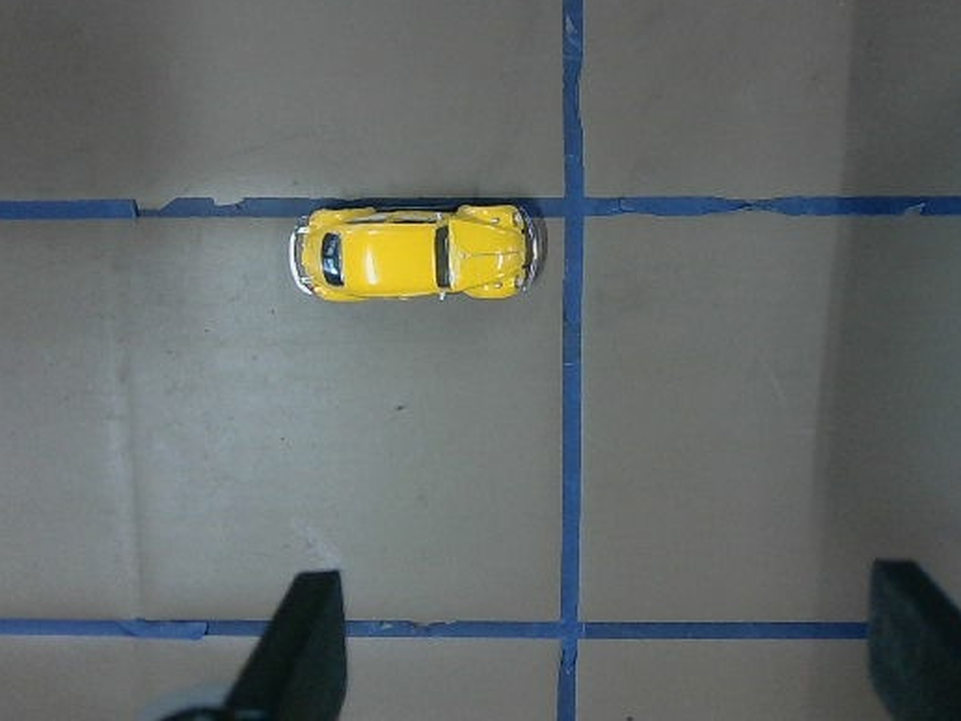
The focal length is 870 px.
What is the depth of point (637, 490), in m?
0.47
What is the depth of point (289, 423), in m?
0.47
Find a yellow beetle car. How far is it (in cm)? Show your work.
Pixel: (477, 250)
Opposite edges: (415, 210), (416, 295)
Apparent size = √((416 − 415)² + (295 − 210)²) = 85 px
Actual size ≈ 4.3 cm
Distance = focal length × actual size / apparent size = 870 × 4.3 / 85 = 44.0 cm
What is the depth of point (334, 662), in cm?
13.9
